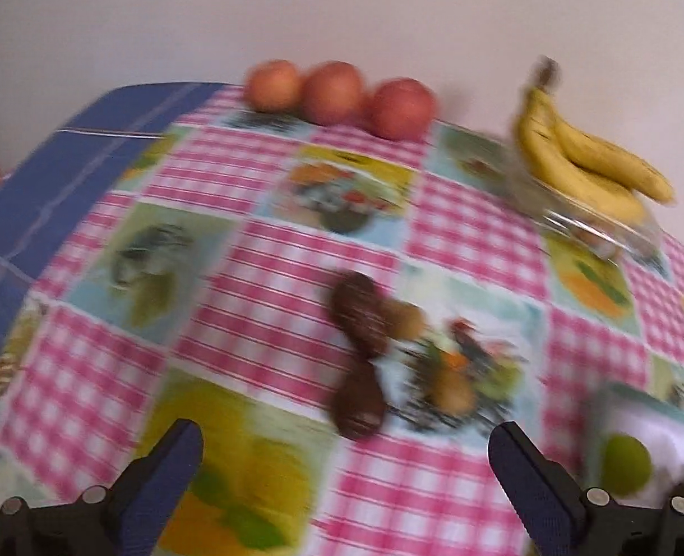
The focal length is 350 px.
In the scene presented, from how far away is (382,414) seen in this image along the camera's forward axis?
6.48 inches

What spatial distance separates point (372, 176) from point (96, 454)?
309 millimetres

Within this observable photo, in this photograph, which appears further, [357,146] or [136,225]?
[357,146]

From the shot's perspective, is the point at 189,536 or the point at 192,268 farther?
the point at 192,268

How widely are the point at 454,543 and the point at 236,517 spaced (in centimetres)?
12.3

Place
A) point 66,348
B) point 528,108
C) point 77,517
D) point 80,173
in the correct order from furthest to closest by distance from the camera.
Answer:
point 80,173 > point 528,108 > point 66,348 > point 77,517

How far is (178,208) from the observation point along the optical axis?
272 mm

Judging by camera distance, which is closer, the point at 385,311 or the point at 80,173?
the point at 385,311

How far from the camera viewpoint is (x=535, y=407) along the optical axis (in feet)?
0.636

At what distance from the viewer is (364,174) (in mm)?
308

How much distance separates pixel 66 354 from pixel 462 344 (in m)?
0.283

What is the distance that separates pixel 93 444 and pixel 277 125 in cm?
35.3

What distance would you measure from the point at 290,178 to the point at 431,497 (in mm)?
269

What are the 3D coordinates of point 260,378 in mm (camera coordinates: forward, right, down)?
(194, -49, 59)

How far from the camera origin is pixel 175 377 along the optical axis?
0.619ft

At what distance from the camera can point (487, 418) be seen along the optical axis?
7.44 inches

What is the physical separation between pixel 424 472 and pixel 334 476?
51 millimetres

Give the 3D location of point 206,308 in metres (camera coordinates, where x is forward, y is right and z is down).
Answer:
(0.219, -0.092, 0.019)

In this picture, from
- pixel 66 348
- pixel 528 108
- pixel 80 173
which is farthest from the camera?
pixel 80 173

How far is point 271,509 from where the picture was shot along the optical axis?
150 millimetres

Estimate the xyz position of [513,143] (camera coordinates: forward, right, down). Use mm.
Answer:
(285, 163, -134)

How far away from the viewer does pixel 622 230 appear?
0.247 m

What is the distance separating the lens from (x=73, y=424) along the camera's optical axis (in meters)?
0.159
